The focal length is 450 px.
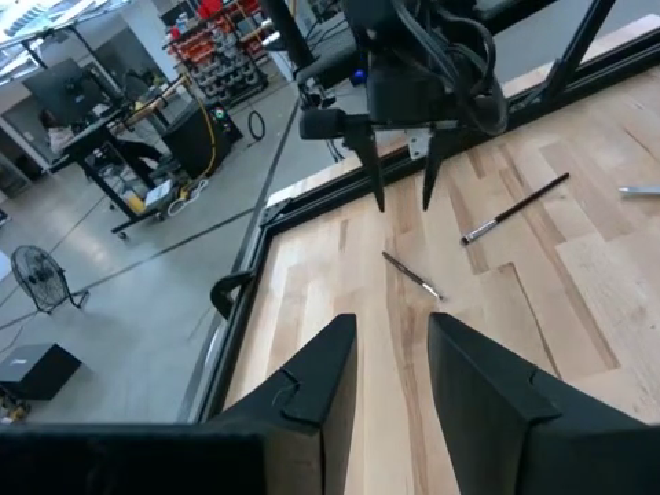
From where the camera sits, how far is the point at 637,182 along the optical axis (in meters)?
0.452

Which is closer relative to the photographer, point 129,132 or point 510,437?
point 510,437

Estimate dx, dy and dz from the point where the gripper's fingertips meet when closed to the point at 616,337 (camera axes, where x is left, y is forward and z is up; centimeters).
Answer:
(-21.4, 23.3, -5.2)

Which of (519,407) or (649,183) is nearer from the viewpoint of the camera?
(519,407)

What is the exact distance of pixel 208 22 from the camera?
17.678ft

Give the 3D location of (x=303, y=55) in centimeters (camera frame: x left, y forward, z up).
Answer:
(6.5, 109.5, 46.9)

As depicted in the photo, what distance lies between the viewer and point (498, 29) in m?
0.994

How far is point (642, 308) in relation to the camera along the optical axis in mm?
348

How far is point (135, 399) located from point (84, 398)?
19.84 inches

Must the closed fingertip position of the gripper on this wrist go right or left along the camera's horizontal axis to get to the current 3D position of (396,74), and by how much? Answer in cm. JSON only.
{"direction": "right", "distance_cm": 3.8}

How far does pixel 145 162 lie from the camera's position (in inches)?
196.20

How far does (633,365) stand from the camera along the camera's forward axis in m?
0.320

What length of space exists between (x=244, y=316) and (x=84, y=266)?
15.138ft

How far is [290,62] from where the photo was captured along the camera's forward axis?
111.9 centimetres

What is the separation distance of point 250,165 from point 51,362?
7.675 feet

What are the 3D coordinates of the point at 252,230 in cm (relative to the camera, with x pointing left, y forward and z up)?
(54.7, 319.8, 12.1)

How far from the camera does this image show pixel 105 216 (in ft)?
17.707

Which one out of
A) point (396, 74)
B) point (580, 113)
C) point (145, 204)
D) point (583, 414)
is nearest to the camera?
point (583, 414)

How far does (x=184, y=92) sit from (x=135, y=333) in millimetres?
3540

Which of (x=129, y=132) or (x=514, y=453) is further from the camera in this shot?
(x=129, y=132)

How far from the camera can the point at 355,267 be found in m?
0.608

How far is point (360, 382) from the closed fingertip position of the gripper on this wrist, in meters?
0.360

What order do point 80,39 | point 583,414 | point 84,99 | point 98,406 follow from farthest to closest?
1. point 80,39
2. point 84,99
3. point 98,406
4. point 583,414

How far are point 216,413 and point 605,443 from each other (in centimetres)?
53.2

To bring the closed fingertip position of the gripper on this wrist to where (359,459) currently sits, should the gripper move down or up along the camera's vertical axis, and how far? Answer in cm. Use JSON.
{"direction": "down", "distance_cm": 16.5}

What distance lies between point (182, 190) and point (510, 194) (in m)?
4.566

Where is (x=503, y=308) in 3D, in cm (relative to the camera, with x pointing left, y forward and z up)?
(-16.9, 42.4, -6.0)
